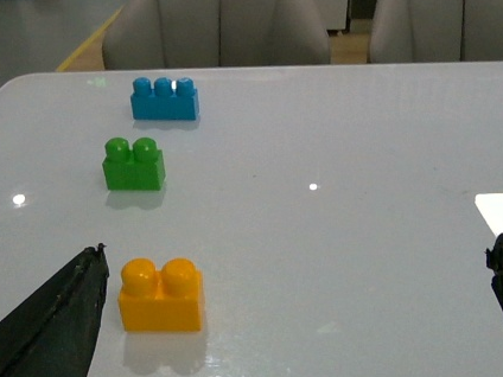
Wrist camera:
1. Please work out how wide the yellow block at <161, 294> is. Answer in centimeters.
about 6.5 cm
